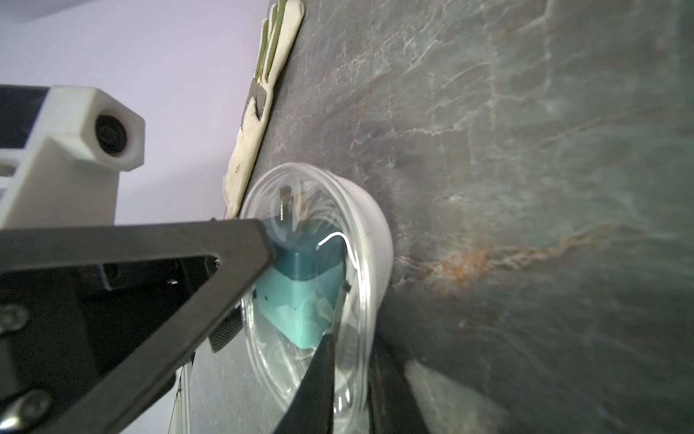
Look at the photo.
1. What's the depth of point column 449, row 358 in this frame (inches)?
Approximately 3.0 inches.
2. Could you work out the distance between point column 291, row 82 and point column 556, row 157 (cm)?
Approximately 23.9 centimeters.
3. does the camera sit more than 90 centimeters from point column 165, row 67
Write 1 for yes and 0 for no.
0
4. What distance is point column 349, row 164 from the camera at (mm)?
Approximately 137 millimeters.
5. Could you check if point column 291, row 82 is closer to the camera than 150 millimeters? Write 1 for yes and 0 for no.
0
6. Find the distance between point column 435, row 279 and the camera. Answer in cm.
Approximately 8.5 centimeters.
